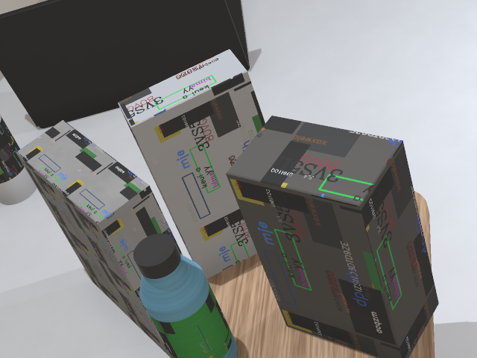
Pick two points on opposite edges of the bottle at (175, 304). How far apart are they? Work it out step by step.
Actual span ≈ 4.7 cm
Opposite edges: (150, 317), (210, 287)
Span in pixels = √((210 - 150)² + (317 - 287)²) = 67 px
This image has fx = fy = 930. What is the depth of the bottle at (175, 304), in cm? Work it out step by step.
Distance from the camera = focal length · actual span / span in pixels = 930 · 4.7 / 67 = 65.2 cm
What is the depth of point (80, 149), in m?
0.930
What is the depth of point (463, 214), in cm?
100.8
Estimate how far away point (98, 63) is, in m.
1.273
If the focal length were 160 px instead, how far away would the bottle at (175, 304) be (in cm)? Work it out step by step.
Distance from the camera = focal length · actual span / span in pixels = 160 · 4.7 / 67 = 11.2 cm
